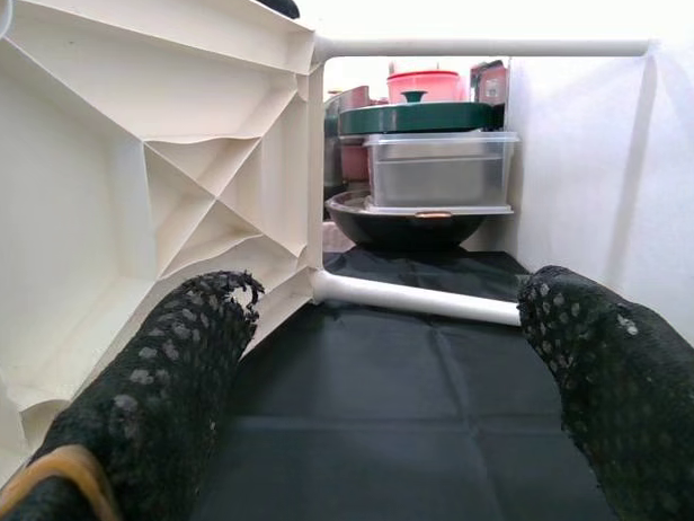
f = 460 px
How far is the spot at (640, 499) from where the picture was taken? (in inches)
approximately 2.7 inches
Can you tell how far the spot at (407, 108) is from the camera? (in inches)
approximately 34.8 inches
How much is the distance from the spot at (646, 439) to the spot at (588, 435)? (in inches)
approximately 0.6 inches
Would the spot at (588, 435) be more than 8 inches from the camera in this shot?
no
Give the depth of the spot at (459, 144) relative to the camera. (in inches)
approximately 34.1 inches
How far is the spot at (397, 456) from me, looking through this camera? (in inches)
approximately 14.0 inches
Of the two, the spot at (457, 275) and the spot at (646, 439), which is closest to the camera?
the spot at (646, 439)
